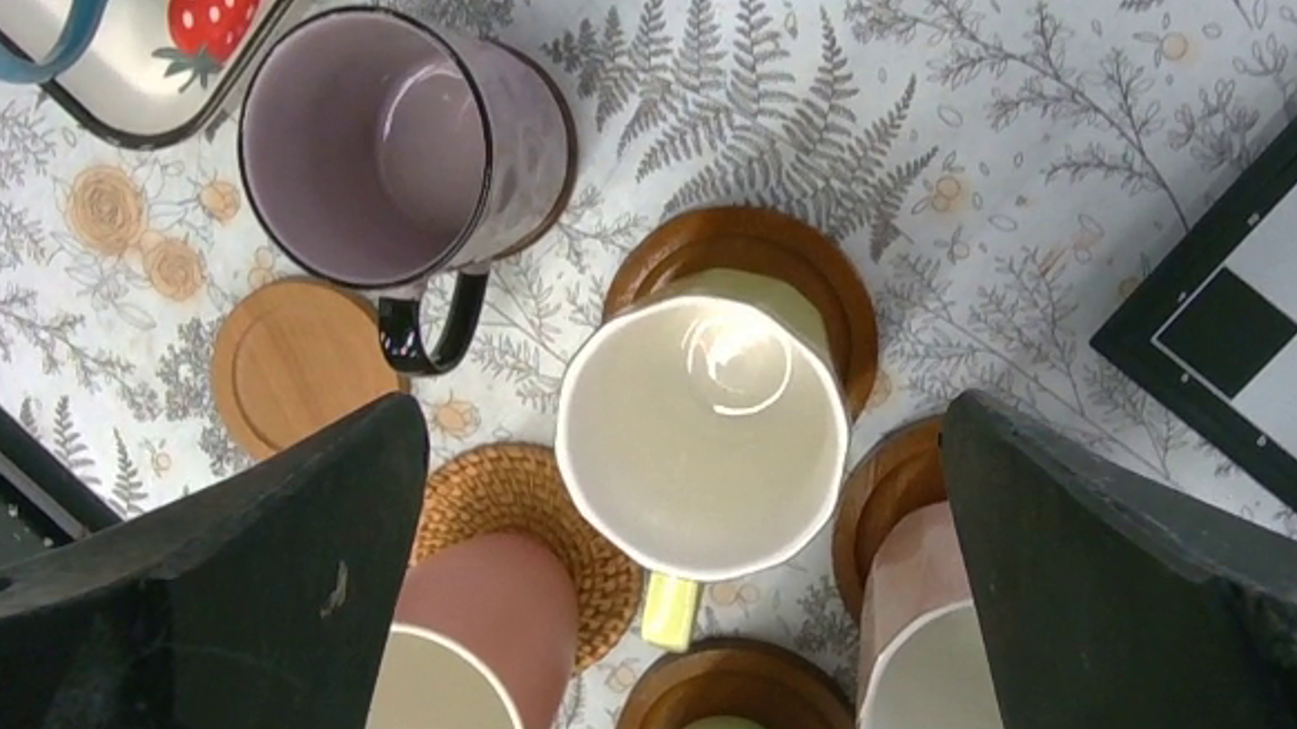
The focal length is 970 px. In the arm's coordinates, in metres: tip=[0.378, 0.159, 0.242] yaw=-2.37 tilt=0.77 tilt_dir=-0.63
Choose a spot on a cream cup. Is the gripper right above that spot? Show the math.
Cream cup: pixel (700, 438)
Spot straight below the gripper: (762, 303)
Gap right in the picture: about -0.026 m
Gap up in the picture: about -0.054 m
Picture right, in the arm's axes = (cos(yaw), sin(yaw)) = (cos(-2.37), sin(-2.37)) = (-0.717, -0.697)
Picture up, in the arm's axes = (-sin(yaw), cos(yaw)) = (0.697, -0.717)
Move = gap right * picture right + gap up * picture up = -0.026 * (-0.717, -0.697) + (-0.054) * (0.697, -0.717) = (-0.019, 0.057) m
New position = tip + move = (0.378, 0.159) + (-0.019, 0.057) = (0.359, 0.216) m
Distance to move = sqrt((-0.019)^2 + 0.057^2) = 0.060 m
Lined up (within 0.02 m)? 0.060 >= 0.02, so no
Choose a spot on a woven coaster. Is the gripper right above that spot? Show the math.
Woven coaster: pixel (518, 493)
Spot straight below the gripper: (762, 303)
Gap right in the picture: about -0.113 m
Gap up in the picture: about -0.098 m
Picture right, in the arm's axes = (cos(yaw), sin(yaw)) = (cos(-2.37), sin(-2.37)) = (-0.717, -0.697)
Picture up, in the arm's axes = (-sin(yaw), cos(yaw)) = (0.697, -0.717)
Move = gap right * picture right + gap up * picture up = -0.113 * (-0.717, -0.697) + (-0.098) * (0.697, -0.717) = (0.013, 0.149) m
New position = tip + move = (0.378, 0.159) + (0.013, 0.149) = (0.391, 0.308) m
Distance to move = sqrt(0.013^2 + 0.149^2) = 0.150 m
Lined up (within 0.02 m)? 0.150 >= 0.02, so no
